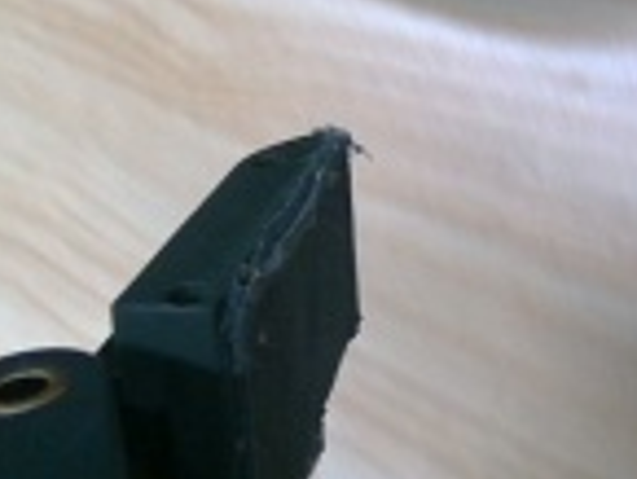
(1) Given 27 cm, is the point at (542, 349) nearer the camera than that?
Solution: yes
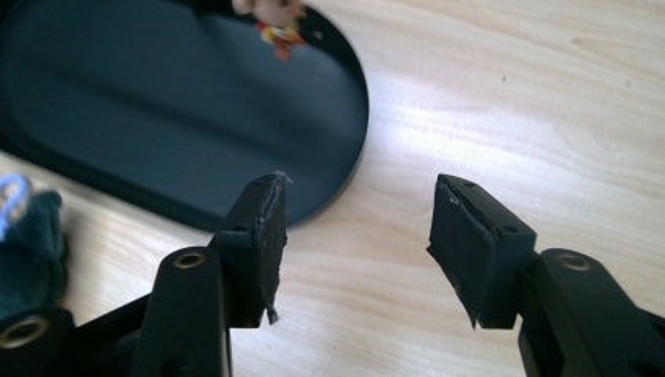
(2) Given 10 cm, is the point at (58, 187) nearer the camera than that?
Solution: no
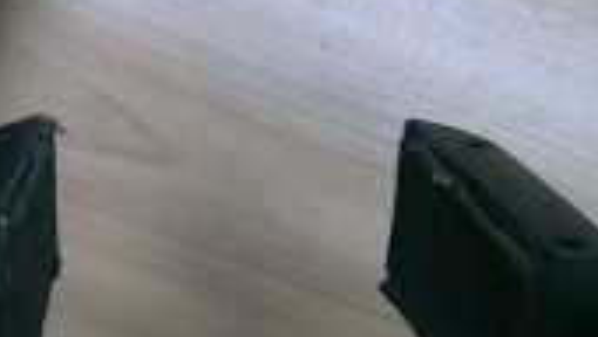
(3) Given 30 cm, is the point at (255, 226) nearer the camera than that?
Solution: yes
